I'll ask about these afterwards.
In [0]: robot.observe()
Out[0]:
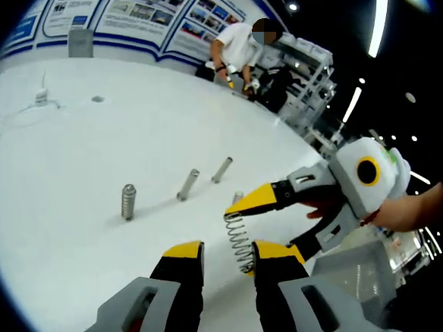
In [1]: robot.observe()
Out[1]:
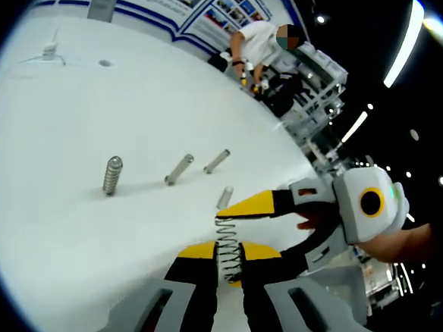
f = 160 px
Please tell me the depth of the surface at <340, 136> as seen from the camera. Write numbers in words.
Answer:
four hundred forty-eight centimetres
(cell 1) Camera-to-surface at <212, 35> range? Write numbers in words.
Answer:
one hundred seventy-four centimetres
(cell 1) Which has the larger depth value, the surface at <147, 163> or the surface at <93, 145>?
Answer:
the surface at <147, 163>
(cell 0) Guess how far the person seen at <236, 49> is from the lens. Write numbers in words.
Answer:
one hundred fifteen centimetres
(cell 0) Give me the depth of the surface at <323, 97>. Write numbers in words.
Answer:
two hundred seventy-seven centimetres
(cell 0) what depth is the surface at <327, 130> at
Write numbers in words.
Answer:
four hundred ninety-eight centimetres
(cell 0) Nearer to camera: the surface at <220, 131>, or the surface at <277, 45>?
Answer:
the surface at <220, 131>
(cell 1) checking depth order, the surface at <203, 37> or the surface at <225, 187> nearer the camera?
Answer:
the surface at <225, 187>
